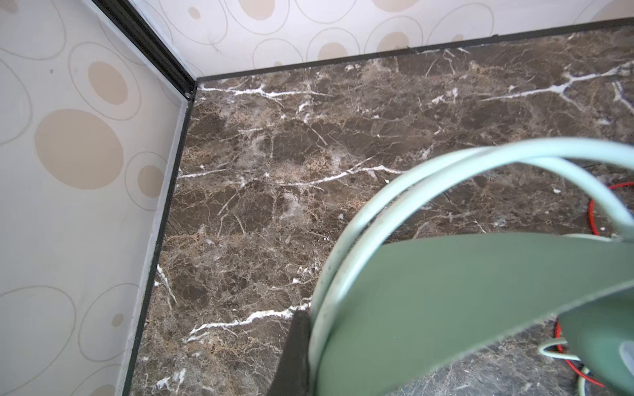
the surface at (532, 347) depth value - 0.241 m.
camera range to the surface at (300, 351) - 0.071 m.
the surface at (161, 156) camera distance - 0.444 m.
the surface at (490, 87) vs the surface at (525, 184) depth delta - 0.048 m.
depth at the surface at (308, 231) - 0.324 m.
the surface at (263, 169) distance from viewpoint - 0.368 m.
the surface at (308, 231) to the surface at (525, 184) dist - 0.294 m.
